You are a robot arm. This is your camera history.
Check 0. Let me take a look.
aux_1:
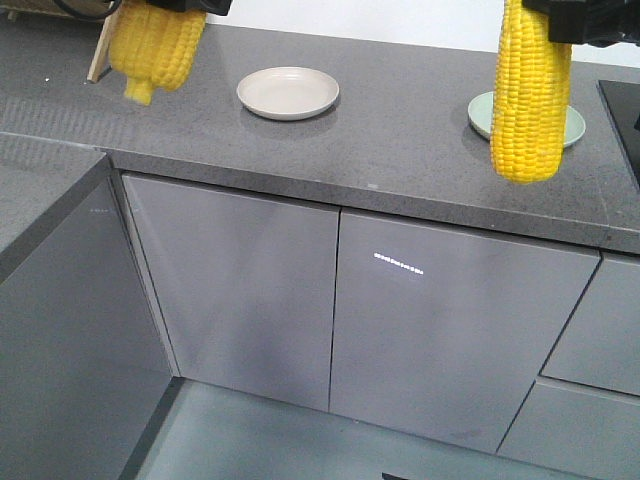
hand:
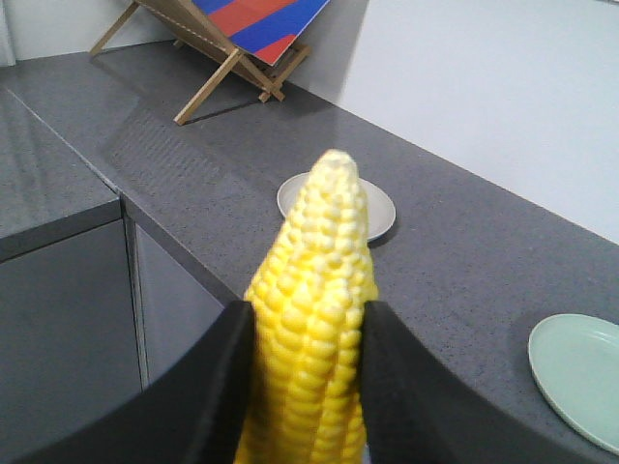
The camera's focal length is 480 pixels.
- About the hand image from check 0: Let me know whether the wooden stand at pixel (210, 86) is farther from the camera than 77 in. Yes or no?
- no
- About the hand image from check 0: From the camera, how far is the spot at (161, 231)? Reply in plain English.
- The distance between the camera and the spot at (161, 231) comes out to 30.4 in.
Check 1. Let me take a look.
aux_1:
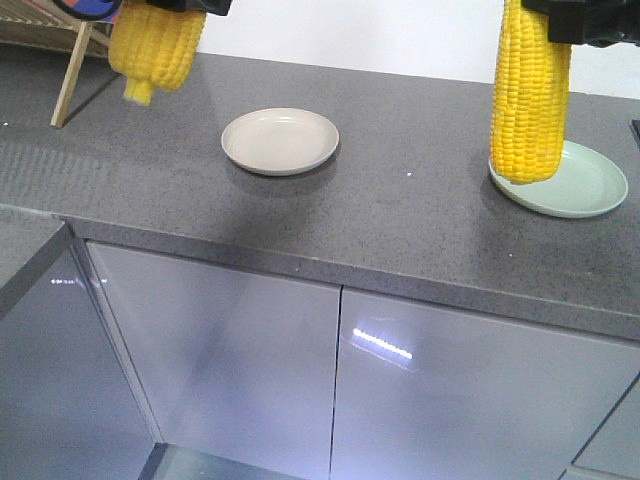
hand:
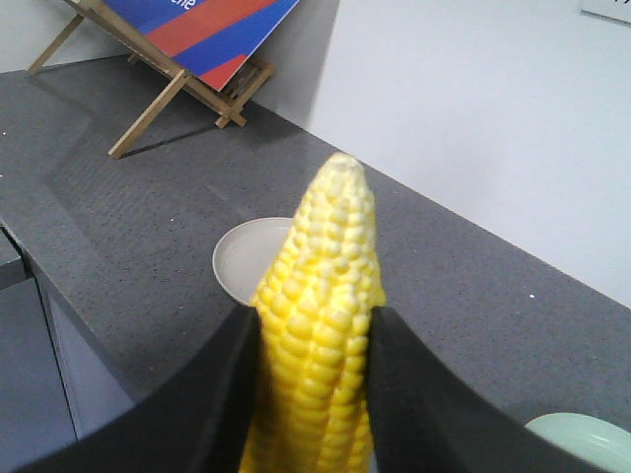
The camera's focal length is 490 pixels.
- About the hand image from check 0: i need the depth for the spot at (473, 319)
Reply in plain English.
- The estimated depth of the spot at (473, 319) from the camera is 26.7 in.
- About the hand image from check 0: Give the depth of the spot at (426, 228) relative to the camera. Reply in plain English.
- The scene depth at the spot at (426, 228) is 33.1 in.
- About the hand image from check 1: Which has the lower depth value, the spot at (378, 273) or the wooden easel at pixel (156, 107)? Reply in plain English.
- Between the spot at (378, 273) and the wooden easel at pixel (156, 107), the one more in the foreground is the spot at (378, 273).
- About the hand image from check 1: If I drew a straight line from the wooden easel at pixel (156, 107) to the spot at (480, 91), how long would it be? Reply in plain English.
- distance from the wooden easel at pixel (156, 107) to the spot at (480, 91) is roughly 23.9 in
